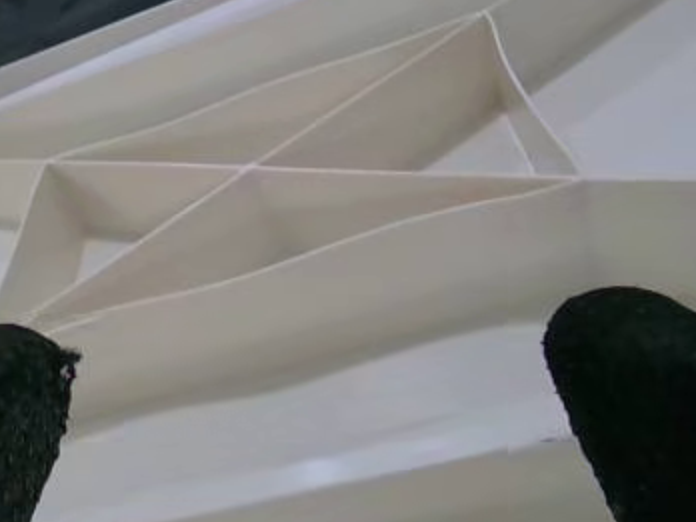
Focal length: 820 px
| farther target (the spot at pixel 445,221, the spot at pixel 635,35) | the spot at pixel 635,35 |
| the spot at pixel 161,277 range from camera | 22.5 centimeters |
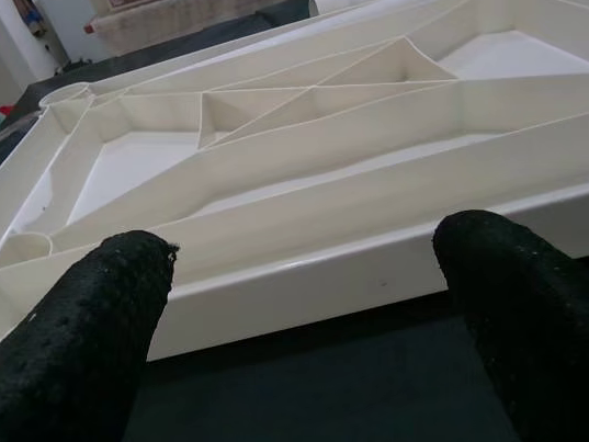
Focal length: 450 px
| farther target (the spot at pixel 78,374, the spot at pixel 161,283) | the spot at pixel 161,283 |
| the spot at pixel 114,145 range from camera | 35.2 centimeters |
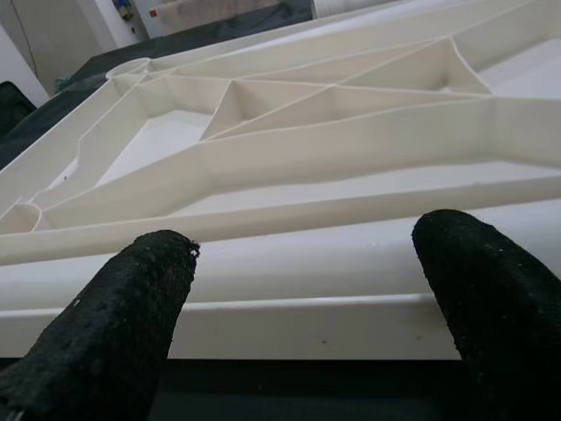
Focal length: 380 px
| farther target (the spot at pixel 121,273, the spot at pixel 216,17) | the spot at pixel 216,17 |
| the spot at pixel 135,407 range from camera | 6.7 centimeters |
